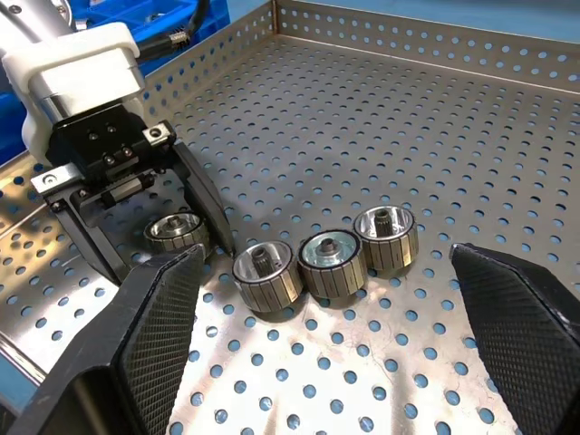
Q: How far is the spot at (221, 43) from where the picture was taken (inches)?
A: 15.2
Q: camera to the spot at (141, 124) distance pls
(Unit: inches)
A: 7.7
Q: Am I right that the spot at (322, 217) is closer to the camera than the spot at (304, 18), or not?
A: Yes
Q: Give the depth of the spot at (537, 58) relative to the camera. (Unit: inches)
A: 12.8
